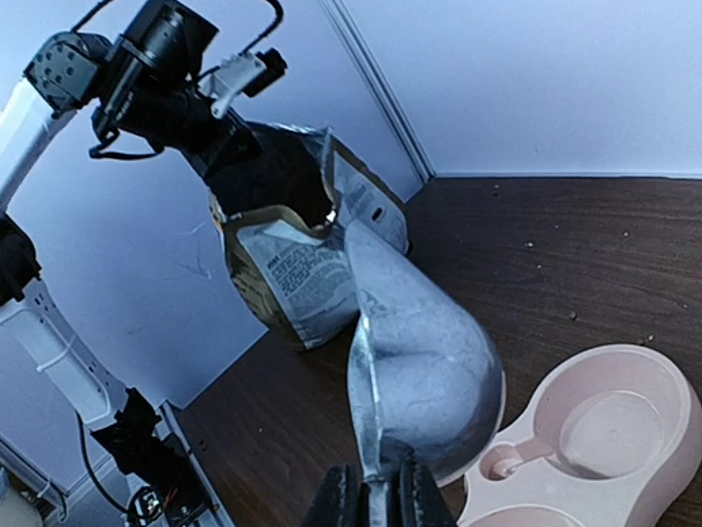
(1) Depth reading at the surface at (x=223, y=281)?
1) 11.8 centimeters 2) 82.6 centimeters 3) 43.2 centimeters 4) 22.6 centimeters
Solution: 2)
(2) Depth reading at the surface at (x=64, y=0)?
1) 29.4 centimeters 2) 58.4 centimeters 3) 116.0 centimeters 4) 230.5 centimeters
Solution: 2)
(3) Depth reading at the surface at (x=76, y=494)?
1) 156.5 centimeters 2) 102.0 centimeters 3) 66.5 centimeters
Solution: 3)
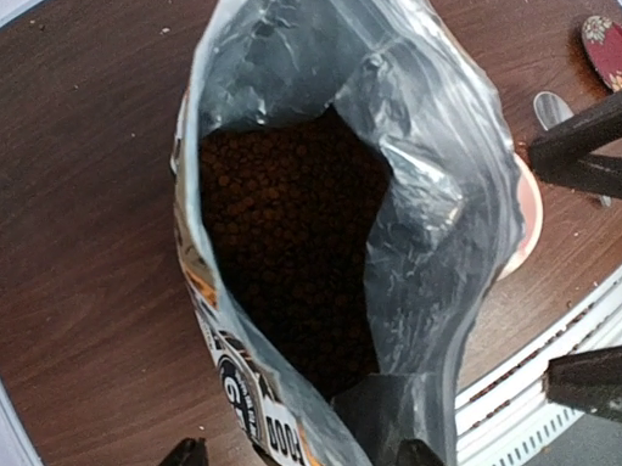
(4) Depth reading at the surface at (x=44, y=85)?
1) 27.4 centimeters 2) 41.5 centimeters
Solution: 2)
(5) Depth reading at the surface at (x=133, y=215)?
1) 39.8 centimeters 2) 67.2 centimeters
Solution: 1)
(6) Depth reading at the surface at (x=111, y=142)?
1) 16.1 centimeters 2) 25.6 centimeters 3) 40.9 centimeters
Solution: 3)
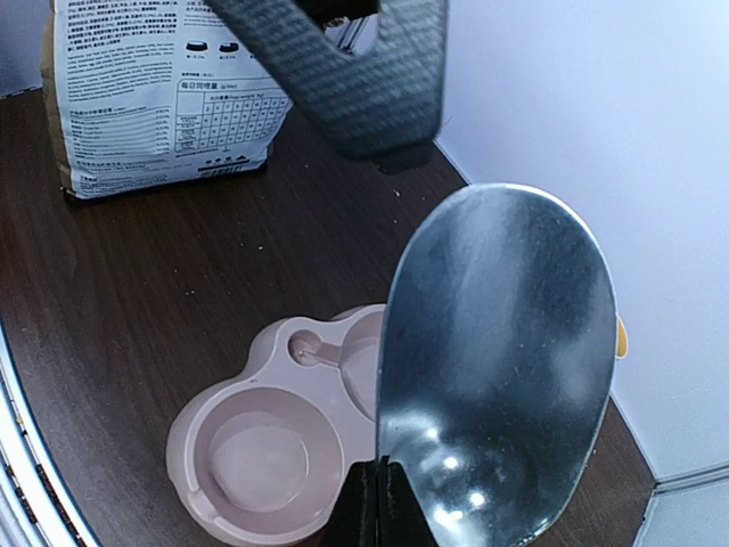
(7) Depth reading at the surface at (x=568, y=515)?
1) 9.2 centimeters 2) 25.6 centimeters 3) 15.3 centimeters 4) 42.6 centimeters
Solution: 4)
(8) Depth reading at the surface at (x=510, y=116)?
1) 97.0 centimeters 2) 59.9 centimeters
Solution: 2)
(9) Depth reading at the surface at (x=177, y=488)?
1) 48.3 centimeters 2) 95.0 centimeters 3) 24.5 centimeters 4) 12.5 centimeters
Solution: 3)
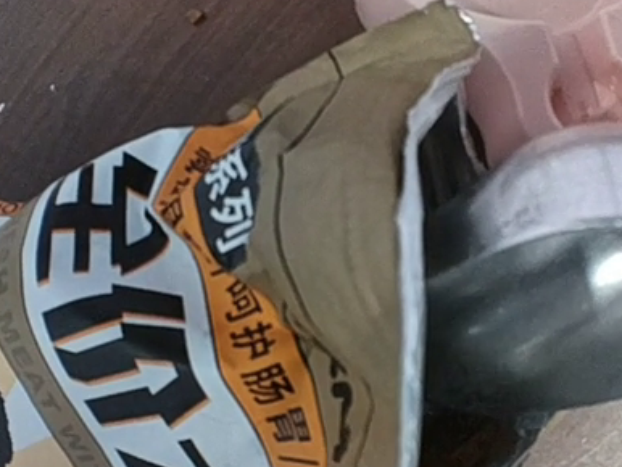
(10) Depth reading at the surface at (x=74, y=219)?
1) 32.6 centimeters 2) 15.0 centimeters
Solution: 2)
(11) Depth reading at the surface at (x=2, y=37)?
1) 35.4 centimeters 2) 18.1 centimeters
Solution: 1)
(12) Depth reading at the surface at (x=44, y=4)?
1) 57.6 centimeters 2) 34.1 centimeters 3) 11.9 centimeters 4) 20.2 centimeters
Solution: 2)
